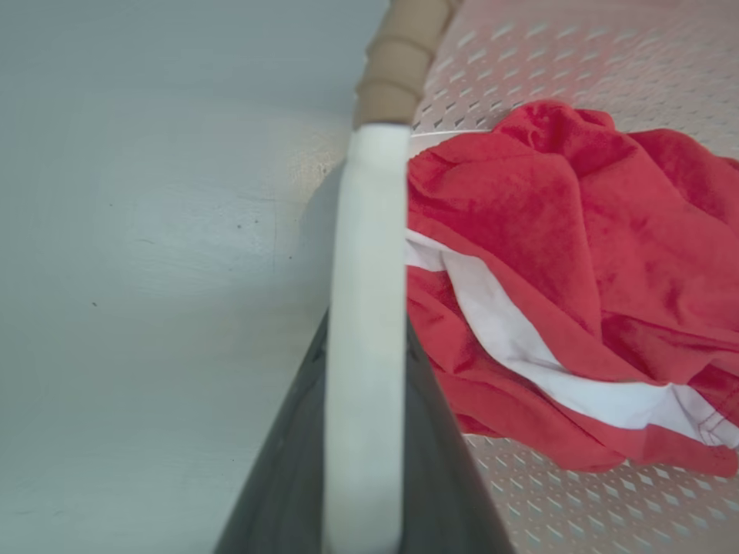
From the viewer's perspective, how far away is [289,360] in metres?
0.202

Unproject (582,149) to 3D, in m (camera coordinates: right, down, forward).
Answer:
(0.092, -0.055, 0.165)

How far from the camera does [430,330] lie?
156 mm

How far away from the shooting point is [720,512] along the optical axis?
0.576 feet

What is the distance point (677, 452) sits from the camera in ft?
0.592

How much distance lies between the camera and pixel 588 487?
0.638 feet

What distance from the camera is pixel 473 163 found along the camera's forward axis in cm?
15.8

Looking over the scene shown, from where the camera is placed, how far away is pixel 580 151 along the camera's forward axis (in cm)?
16.5

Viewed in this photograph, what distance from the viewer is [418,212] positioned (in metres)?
0.165

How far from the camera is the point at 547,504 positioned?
18.9cm
